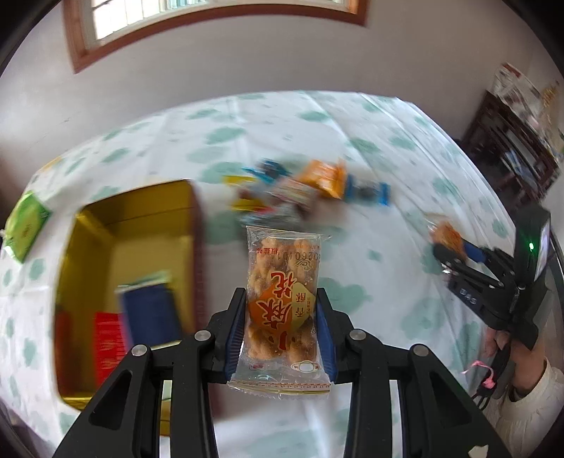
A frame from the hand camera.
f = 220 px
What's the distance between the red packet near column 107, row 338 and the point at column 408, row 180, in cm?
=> 44.1cm
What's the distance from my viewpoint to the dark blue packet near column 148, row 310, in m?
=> 0.161m
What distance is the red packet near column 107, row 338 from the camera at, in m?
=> 0.146m
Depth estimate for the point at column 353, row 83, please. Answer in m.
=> 0.982m
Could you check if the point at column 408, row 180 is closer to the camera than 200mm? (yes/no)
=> no
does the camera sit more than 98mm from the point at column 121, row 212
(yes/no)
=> yes
